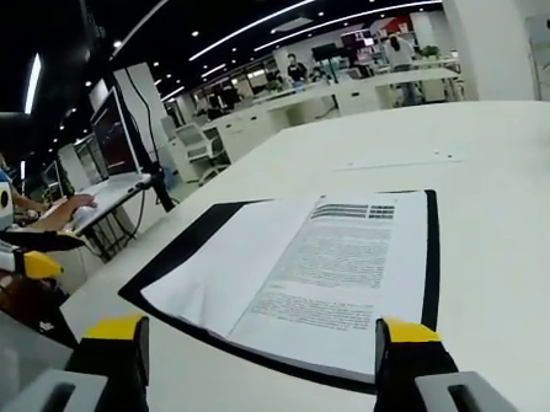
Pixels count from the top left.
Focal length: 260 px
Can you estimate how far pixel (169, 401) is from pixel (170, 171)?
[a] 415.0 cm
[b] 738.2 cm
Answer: a
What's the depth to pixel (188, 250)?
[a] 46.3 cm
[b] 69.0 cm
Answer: a
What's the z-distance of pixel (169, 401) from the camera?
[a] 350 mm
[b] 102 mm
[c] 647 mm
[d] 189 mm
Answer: d
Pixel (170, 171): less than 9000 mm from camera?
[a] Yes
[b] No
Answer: a
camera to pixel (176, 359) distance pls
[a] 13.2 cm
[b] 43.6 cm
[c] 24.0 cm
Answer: c
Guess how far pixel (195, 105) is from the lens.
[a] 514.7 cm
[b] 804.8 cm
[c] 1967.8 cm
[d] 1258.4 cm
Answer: a
